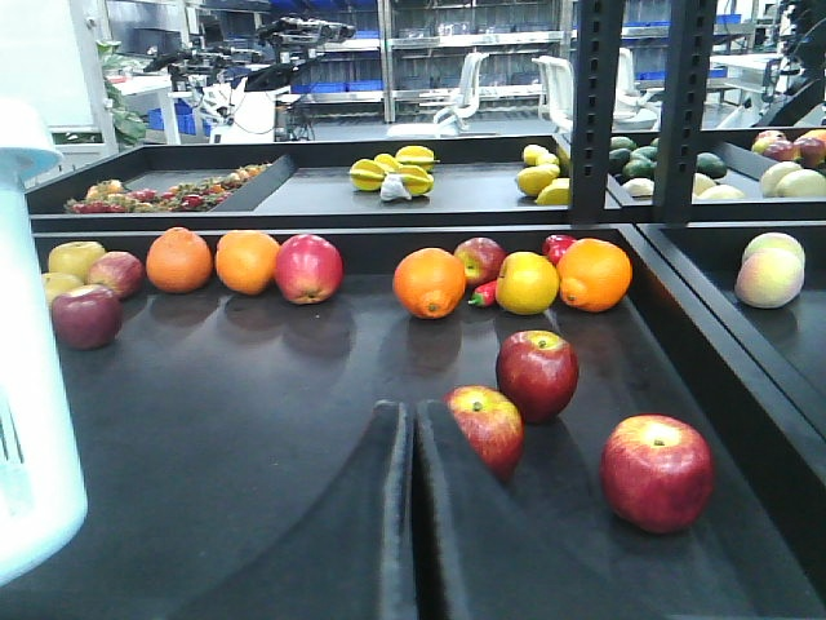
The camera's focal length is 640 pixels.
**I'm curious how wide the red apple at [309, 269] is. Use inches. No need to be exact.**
4

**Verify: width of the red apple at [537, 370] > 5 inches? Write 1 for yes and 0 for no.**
0

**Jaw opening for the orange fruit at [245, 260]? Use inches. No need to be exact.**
3

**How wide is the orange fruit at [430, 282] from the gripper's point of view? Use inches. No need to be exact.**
4

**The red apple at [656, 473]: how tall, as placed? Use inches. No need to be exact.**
3

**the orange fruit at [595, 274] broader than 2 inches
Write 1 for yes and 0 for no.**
1

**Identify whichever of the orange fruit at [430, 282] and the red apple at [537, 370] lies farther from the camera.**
orange fruit

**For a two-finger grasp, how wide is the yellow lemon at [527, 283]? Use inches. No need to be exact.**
3

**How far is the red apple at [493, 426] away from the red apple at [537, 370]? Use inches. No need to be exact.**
4

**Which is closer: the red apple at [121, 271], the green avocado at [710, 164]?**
red apple

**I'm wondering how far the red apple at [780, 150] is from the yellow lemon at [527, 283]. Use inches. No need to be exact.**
40

